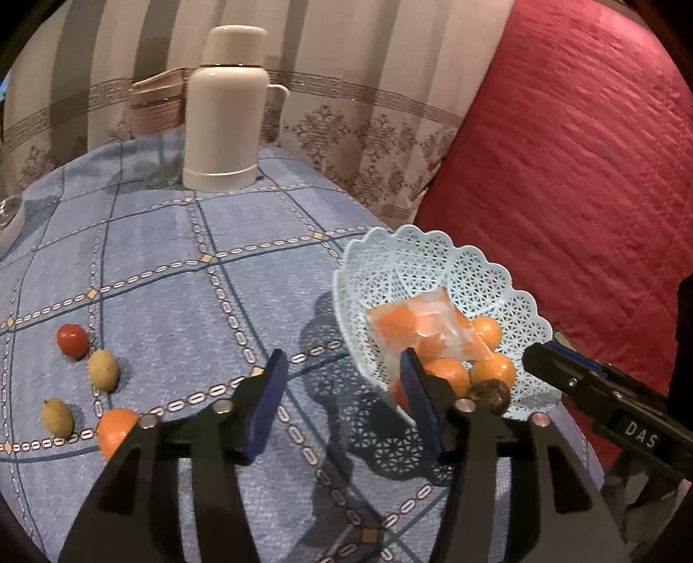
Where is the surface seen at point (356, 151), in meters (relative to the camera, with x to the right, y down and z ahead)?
(0.037, -0.388, 0.703)

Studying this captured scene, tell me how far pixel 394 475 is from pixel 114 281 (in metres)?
0.277

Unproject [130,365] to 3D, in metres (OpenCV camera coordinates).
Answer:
(-0.153, 0.057, 0.140)

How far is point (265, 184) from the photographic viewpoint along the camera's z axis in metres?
0.367

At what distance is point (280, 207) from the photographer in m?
0.325

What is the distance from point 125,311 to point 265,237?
6.42 inches

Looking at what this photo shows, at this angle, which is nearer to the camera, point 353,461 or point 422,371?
point 422,371

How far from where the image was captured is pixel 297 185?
1.272ft

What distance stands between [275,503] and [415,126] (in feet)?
3.027

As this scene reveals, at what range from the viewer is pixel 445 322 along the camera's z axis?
17.8 centimetres

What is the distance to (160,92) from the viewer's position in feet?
0.683

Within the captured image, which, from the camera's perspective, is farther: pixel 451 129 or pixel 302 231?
pixel 451 129

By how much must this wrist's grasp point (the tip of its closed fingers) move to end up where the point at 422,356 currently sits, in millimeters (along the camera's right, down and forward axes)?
(53, 12, 38)

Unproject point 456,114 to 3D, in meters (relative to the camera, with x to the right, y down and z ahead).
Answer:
(0.434, -0.655, 0.802)

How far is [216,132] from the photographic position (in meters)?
0.277

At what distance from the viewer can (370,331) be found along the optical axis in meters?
0.200

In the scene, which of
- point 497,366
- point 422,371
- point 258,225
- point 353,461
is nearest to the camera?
point 422,371

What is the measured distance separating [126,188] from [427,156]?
2.918 feet

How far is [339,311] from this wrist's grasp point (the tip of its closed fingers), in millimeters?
33

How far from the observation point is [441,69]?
605 mm

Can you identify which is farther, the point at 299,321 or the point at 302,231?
the point at 302,231

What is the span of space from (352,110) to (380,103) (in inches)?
3.13

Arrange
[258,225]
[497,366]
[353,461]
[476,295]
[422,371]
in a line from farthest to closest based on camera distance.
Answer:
[258,225] → [476,295] → [497,366] → [353,461] → [422,371]

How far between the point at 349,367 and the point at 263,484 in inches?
4.14

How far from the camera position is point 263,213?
1.003ft

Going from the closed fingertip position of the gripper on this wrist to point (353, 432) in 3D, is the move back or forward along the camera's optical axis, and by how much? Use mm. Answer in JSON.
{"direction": "forward", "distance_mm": 23}

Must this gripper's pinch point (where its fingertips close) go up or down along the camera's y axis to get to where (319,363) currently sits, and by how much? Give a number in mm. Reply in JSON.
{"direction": "down", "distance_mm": 21}
